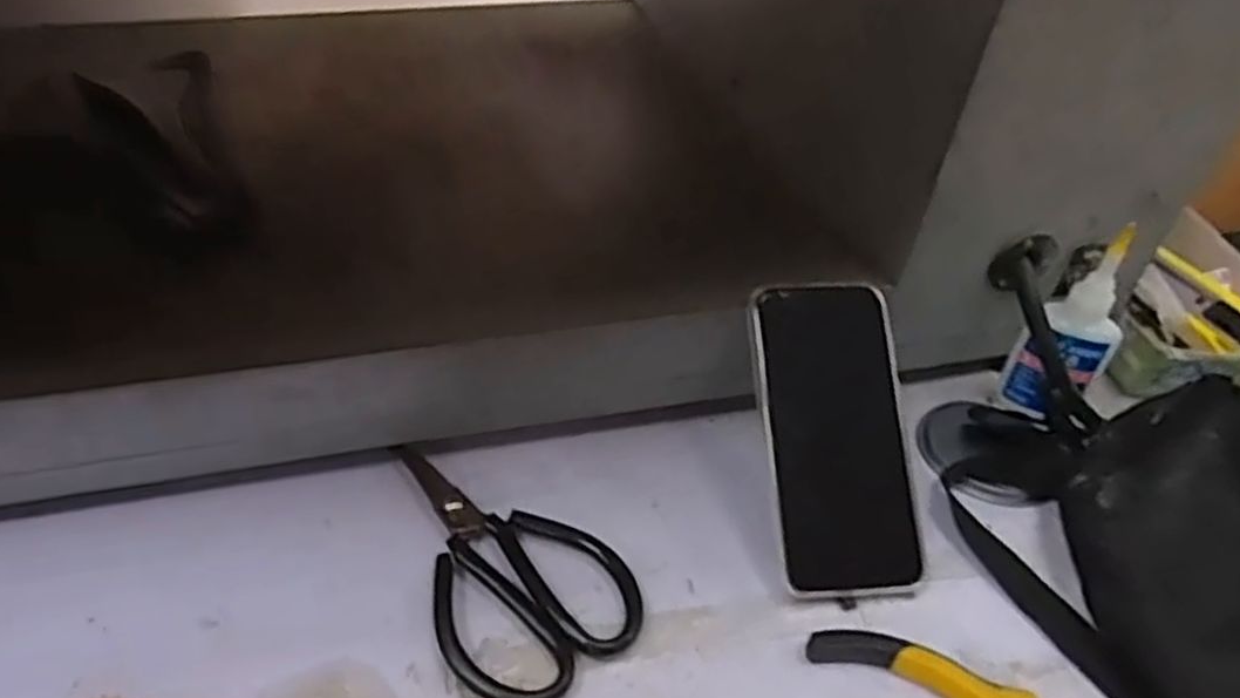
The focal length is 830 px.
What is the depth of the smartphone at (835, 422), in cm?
43.7
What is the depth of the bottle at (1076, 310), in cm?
48.1
